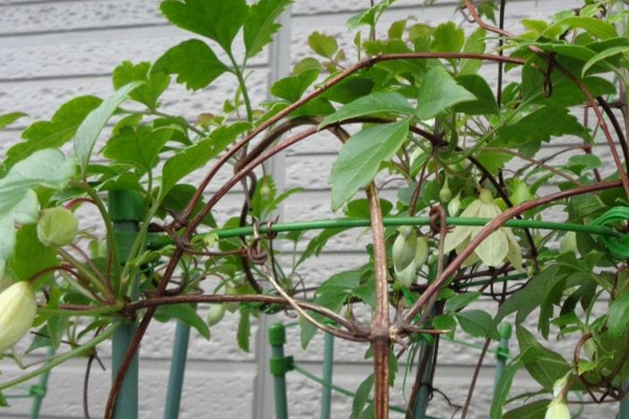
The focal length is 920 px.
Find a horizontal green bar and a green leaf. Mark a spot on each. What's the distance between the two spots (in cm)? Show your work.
Horizontal green bar: at (391, 221), depth ≈ 43.1 cm
Green leaf: at (2, 220), depth ≈ 33.0 cm
Difference in the image plane ≈ 13.7 cm
Depth difference = 43.1 - 33.0 = 10.1 cm
Distance = √(difference in the image plane² + depth difference²) = √(13.7² + 10.1²) = 17.0 cm
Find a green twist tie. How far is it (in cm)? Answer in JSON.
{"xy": [619, 237], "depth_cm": 44.4}
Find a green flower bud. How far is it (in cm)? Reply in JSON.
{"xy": [7, 318], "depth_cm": 38.3}
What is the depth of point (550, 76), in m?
0.426
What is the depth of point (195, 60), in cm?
46.3
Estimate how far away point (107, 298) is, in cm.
41.4
